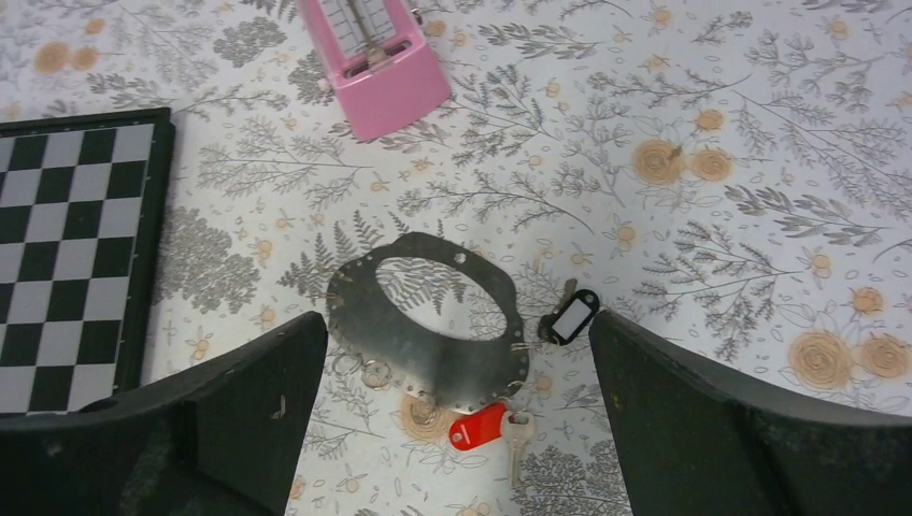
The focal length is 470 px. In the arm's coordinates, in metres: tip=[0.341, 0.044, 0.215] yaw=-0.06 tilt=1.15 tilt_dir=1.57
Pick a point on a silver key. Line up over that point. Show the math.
Silver key: pixel (517, 424)
Where the gripper would land: (499, 361)
Gap right in the image: about 0.012 m
Gap up in the image: about -0.044 m
Image right, in the arm's axes = (cos(yaw), sin(yaw)) = (cos(-0.06), sin(-0.06)) = (0.998, -0.060)
Image up, in the arm's axes = (-sin(yaw), cos(yaw)) = (0.060, 0.998)
Move = gap right * image right + gap up * image up = 0.012 * (0.998, -0.060) + (-0.044) * (0.060, 0.998) = (0.009, -0.045) m
Goal = tip + move = (0.341, 0.044) + (0.009, -0.045) = (0.350, -0.001) m
Distance to move = sqrt(0.009^2 + (-0.045)^2) = 0.046 m
Lined up already (within 0.02 m)? 0.046 >= 0.02, so no
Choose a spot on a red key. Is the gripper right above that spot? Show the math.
Red key: pixel (473, 430)
Where the gripper would land: (499, 361)
Gap right in the image: about -0.019 m
Gap up in the image: about -0.049 m
Image right, in the arm's axes = (cos(yaw), sin(yaw)) = (cos(-0.06), sin(-0.06)) = (0.998, -0.060)
Image up, in the arm's axes = (-sin(yaw), cos(yaw)) = (0.060, 0.998)
Move = gap right * image right + gap up * image up = -0.019 * (0.998, -0.060) + (-0.049) * (0.060, 0.998) = (-0.022, -0.048) m
Goal = tip + move = (0.341, 0.044) + (-0.022, -0.048) = (0.319, -0.004) m
Distance to move = sqrt((-0.022)^2 + (-0.048)^2) = 0.053 m
Lined up (within 0.02 m)? 0.053 >= 0.02, so no
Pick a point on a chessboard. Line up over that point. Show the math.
Chessboard: pixel (84, 163)
Where the gripper would land: (499, 361)
Gap right in the image: about -0.369 m
Gap up in the image: about 0.178 m
Image right, in the arm's axes = (cos(yaw), sin(yaw)) = (cos(-0.06), sin(-0.06)) = (0.998, -0.060)
Image up, in the arm's axes = (-sin(yaw), cos(yaw)) = (0.060, 0.998)
Move = gap right * image right + gap up * image up = -0.369 * (0.998, -0.060) + 0.178 * (0.060, 0.998) = (-0.358, 0.200) m
Goal = tip + move = (0.341, 0.044) + (-0.358, 0.200) = (-0.017, 0.244) m
Distance to move = sqrt((-0.358)^2 + 0.200^2) = 0.410 m
Lined up already (within 0.02 m)? 0.410 >= 0.02, so no
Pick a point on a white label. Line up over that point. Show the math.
White label: pixel (378, 27)
Where the gripper would land: (499, 361)
Gap right in the image: about -0.074 m
Gap up in the image: about 0.228 m
Image right, in the arm's axes = (cos(yaw), sin(yaw)) = (cos(-0.06), sin(-0.06)) = (0.998, -0.060)
Image up, in the arm's axes = (-sin(yaw), cos(yaw)) = (0.060, 0.998)
Move = gap right * image right + gap up * image up = -0.074 * (0.998, -0.060) + 0.228 * (0.060, 0.998) = (-0.060, 0.232) m
Goal = tip + move = (0.341, 0.044) + (-0.060, 0.232) = (0.281, 0.276) m
Distance to move = sqrt((-0.060)^2 + 0.232^2) = 0.240 m
Lined up already (within 0.02 m)? 0.240 >= 0.02, so no
